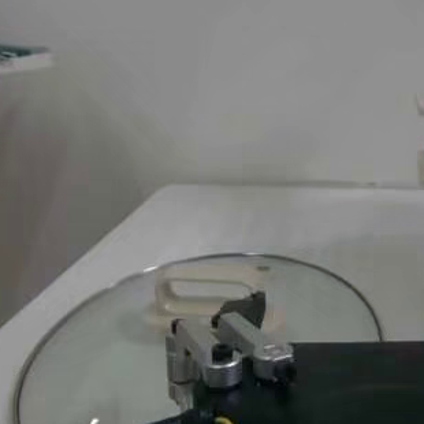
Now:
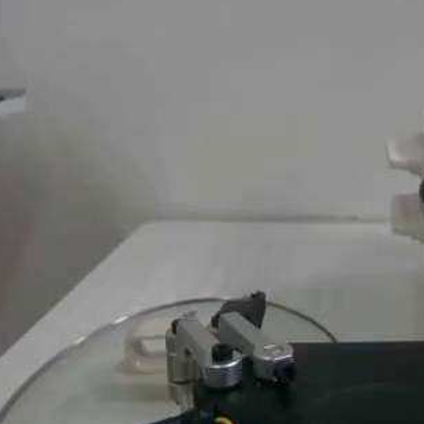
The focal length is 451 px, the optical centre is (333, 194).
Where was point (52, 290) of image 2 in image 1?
[75, 251]
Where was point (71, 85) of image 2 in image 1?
[94, 45]
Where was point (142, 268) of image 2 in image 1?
[166, 226]
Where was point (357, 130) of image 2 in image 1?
[379, 93]
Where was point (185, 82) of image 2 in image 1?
[207, 43]
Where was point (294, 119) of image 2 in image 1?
[316, 81]
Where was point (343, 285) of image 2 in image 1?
[365, 244]
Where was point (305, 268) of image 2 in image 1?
[327, 228]
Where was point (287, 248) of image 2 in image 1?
[308, 209]
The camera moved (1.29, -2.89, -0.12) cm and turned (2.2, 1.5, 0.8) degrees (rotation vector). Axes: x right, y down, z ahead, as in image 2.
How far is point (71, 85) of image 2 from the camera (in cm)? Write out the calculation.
Same point in image 1: (94, 45)
Lens distortion: small
Corrected for the turn = (94, 45) rotated by (-2.2, -1.5, -0.8) degrees = (80, 65)
Shift in y = 65 − 85 = -20 px
Pixels from centre = 65 − 194 = -129 px
Depth = (focal length × move down − pixels from centre × move ahead) ÷ shift = (451 × (-2.89) − (-129) × (-0.12)) ÷ (-20) = (-1303.39 − 15.48) ÷ (-20) = -1318.87 ÷ (-20) = 65.9 cm
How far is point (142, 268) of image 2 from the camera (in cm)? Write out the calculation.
Same point in image 1: (166, 226)
Lens distortion: small
Corrected for the turn = (166, 226) rotated by (-2.2, -1.5, -0.8) degrees = (152, 246)
Shift in y = 246 − 268 = -22 px
Pixels from centre = 246 − 194 = 52 px
Depth = (focal length × move down − pixels from centre × move ahead) ÷ shift = (451 × (-2.89) − 52 × (-0.12)) ÷ (-22) = (-1303.39 − (-6.24)) ÷ (-22) = -1297.15 ÷ (-22) = 59.0 cm
